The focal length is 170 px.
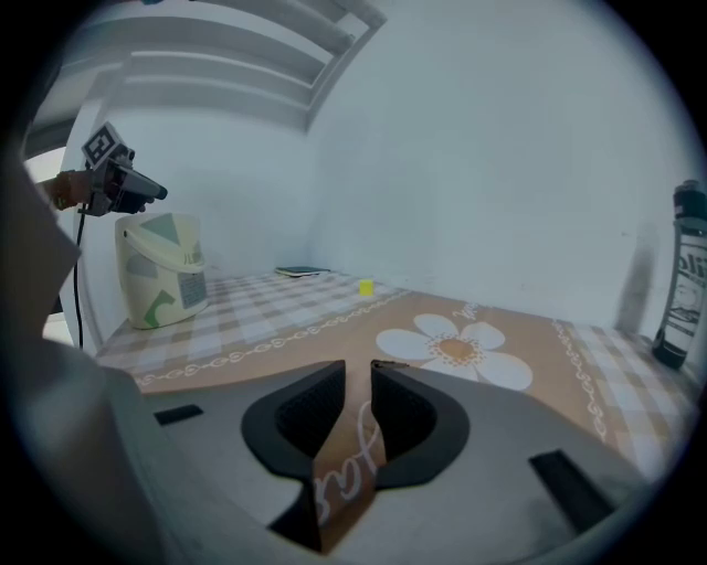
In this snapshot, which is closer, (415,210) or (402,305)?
(402,305)

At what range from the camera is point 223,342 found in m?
0.175

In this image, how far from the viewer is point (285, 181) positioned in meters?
0.677

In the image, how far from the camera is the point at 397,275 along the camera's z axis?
0.446 m

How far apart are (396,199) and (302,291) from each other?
1.130 ft

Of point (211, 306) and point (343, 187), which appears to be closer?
point (211, 306)

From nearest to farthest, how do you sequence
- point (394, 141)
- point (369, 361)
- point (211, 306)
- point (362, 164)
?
1. point (369, 361)
2. point (211, 306)
3. point (394, 141)
4. point (362, 164)

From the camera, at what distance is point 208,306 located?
28.4 cm

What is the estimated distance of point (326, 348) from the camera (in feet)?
0.600

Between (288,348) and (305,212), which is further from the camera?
(305,212)

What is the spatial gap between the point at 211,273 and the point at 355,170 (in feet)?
2.127

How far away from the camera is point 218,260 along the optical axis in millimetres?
540

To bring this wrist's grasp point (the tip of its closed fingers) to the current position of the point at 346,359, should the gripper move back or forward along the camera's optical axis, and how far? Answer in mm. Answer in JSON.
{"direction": "forward", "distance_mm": 57}

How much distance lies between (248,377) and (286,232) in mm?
704

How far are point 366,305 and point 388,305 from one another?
0.043m

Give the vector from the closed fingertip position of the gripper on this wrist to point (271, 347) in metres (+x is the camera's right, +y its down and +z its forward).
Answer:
(-0.092, 0.028, 0.072)

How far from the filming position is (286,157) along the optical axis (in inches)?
25.73

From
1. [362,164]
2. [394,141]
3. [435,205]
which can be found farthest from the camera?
[362,164]

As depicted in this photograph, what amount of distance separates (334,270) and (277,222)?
34.9cm

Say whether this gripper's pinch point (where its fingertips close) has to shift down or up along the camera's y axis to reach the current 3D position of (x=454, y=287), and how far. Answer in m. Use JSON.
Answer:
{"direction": "up", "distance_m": 0.034}

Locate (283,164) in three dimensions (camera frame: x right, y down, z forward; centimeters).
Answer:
(-32.9, -52.9, 65.2)

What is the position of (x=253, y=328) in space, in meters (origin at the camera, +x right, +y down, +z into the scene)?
(-0.147, 0.072, 0.217)

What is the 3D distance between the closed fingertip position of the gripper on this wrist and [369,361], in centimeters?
6.6

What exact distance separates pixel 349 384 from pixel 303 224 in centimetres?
77.4

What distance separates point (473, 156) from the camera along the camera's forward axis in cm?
26.2

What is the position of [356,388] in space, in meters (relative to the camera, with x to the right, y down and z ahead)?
(0.002, 0.094, 0.127)

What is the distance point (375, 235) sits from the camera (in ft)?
1.583
